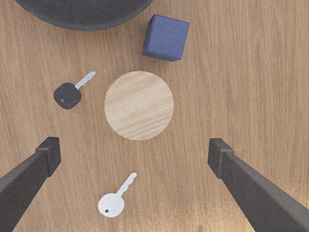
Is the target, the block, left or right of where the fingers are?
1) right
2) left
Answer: 1)
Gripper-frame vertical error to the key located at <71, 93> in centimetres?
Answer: 1.4 cm up
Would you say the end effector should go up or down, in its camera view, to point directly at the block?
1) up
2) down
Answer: 1)
